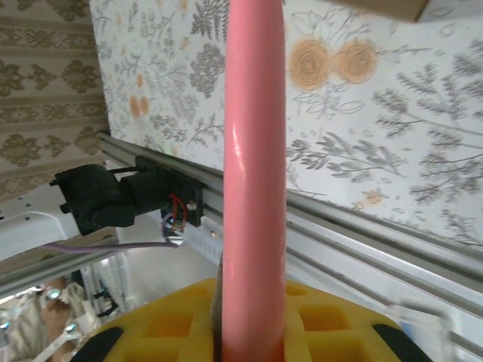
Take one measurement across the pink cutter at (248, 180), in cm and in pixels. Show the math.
Real size ≈ 1.4 cm
Edge pixels: (223, 180), (284, 181)
Apparent size = √((284 - 223)² + (181 - 180)²) = 61 px
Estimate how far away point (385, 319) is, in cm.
6.6
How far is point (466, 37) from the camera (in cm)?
16.2
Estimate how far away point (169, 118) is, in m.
0.428
